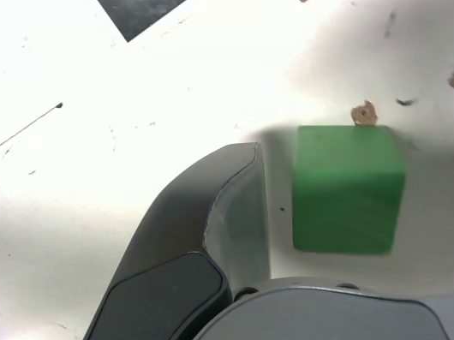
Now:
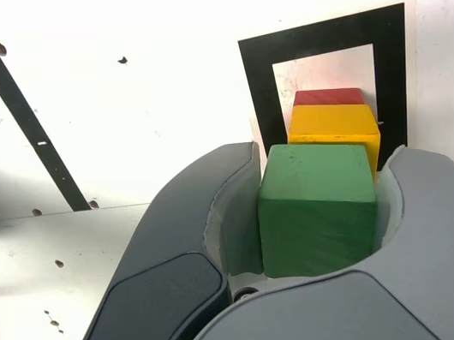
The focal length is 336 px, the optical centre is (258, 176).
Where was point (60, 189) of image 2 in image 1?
out of view
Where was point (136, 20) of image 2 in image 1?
out of view
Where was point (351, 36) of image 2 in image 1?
out of view
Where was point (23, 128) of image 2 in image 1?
out of view
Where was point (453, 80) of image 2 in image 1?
out of view
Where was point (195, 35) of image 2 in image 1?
out of view
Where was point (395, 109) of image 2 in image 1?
out of view
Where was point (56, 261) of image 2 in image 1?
out of view
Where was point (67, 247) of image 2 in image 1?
out of view
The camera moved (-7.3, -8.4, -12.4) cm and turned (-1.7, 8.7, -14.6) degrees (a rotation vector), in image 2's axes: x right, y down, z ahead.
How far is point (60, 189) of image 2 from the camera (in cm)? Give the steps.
Match in image 1: out of view, so can't triangulate
Depth by eye ≈ 29.3 cm
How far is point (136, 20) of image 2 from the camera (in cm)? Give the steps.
Match in image 1: out of view, so can't triangulate
Depth by eye ≈ 21.0 cm
